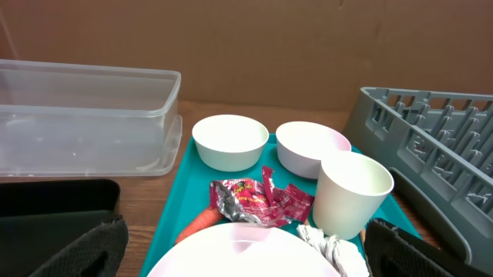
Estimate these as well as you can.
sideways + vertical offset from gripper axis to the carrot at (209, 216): 4.2 cm to the left; 13.1 cm down
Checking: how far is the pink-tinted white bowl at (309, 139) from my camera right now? 44.2 cm
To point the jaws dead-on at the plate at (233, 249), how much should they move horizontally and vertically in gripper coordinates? 1.3 cm to the left; 14.6 cm down
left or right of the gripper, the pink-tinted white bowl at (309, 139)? right
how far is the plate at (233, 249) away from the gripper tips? 18.5 cm
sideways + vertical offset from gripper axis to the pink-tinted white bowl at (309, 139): 11.0 cm to the right; 12.3 cm down
